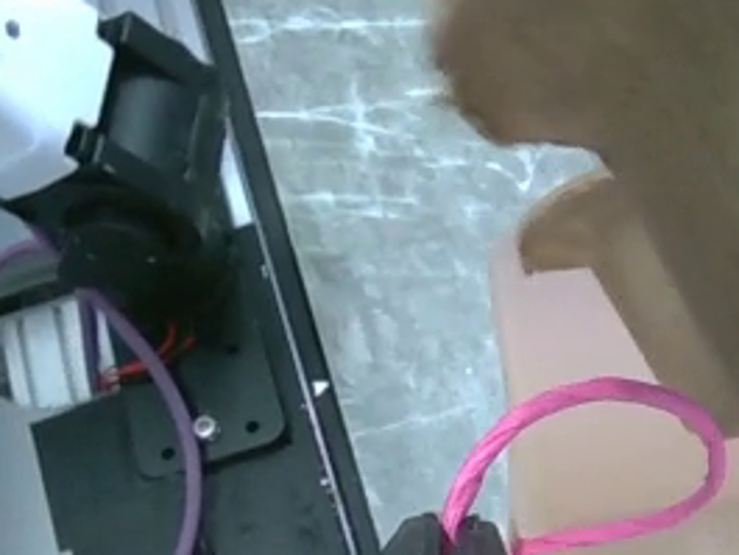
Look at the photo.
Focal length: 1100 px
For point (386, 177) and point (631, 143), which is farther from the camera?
point (386, 177)
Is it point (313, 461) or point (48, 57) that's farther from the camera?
point (313, 461)
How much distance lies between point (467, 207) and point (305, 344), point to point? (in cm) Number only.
10.6
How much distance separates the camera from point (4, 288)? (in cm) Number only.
56.2
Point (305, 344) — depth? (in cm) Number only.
53.0
